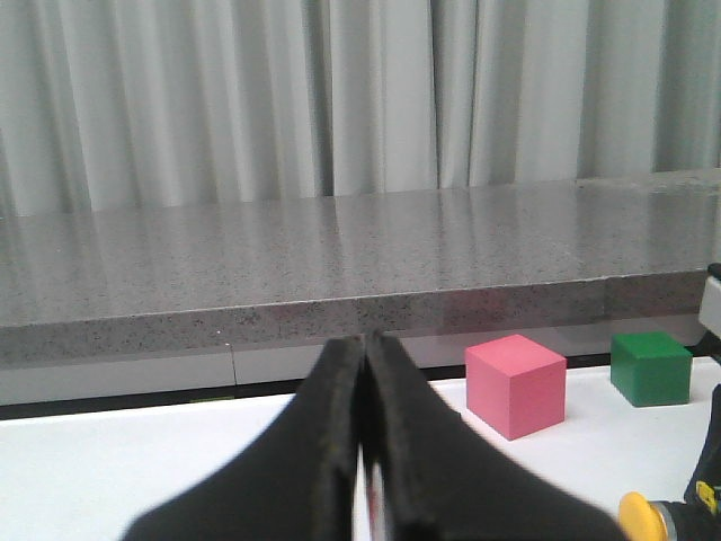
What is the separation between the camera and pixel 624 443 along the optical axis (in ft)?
1.457

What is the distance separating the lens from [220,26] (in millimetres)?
1065

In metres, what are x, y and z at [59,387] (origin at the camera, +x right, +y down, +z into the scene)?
(-0.290, 0.136, 0.535)

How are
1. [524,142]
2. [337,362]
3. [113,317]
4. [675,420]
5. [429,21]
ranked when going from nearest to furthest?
1. [337,362]
2. [675,420]
3. [113,317]
4. [429,21]
5. [524,142]

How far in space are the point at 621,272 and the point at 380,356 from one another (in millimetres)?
514

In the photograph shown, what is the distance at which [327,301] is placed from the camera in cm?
53.1

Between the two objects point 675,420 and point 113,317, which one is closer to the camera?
point 675,420

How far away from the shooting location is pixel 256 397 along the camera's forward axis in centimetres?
55.0

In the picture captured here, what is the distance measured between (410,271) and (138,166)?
2.542ft

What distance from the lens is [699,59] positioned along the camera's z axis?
1138mm

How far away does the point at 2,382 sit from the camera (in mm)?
529

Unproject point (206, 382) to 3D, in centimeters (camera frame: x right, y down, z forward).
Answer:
(-15.3, 13.6, 54.8)

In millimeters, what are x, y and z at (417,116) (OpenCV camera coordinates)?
(113, -260, 1118)

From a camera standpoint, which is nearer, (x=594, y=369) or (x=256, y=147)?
(x=594, y=369)

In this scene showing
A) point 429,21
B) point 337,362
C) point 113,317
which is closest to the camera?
point 337,362

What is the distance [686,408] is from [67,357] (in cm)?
56.5

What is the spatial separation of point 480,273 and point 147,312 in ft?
1.098

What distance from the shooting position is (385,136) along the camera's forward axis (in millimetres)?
1132

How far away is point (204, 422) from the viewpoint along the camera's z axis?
513mm

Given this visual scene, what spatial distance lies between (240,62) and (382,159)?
1.107 feet

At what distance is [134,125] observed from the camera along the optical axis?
112.2cm

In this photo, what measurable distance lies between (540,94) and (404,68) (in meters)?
0.292

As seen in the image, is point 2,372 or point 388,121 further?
point 388,121
